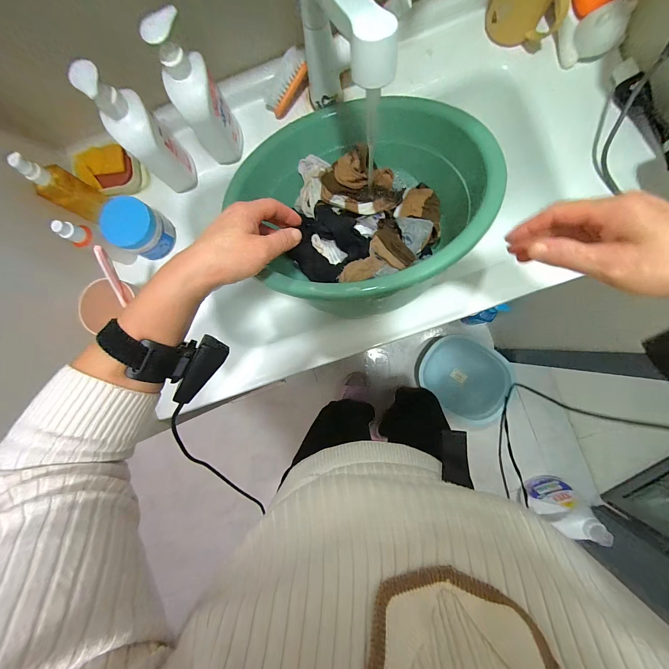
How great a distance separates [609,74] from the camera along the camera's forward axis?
467 millimetres

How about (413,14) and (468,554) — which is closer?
(468,554)

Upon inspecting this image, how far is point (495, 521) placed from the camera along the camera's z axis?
8.72 inches

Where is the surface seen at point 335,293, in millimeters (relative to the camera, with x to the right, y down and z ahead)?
(1, -47, 335)

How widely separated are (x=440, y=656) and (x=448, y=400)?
1.203m

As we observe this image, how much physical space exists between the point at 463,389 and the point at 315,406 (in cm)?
65.2

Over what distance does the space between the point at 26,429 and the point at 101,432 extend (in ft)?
0.148

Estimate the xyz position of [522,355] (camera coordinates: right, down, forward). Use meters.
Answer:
(0.732, 0.083, 1.132)

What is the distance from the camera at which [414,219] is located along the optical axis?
1.514 ft

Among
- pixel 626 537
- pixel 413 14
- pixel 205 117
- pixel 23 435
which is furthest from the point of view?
pixel 626 537

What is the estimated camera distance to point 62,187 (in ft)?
1.341

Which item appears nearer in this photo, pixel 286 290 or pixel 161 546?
pixel 286 290

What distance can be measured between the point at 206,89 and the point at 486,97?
1.493 ft

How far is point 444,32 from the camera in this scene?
485mm

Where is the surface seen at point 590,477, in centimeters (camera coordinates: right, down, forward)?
(105.4, 59.1, 120.2)

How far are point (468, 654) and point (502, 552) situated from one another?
6.5cm

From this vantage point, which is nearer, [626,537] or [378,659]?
[378,659]

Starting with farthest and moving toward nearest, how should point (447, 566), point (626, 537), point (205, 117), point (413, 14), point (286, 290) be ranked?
point (626, 537) > point (413, 14) > point (205, 117) > point (286, 290) > point (447, 566)

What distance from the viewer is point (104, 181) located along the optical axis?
0.501 metres

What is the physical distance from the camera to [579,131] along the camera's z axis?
0.470 meters

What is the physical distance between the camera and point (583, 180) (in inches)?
18.35

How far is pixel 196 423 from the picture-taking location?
120.6 cm

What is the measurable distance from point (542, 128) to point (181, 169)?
598mm
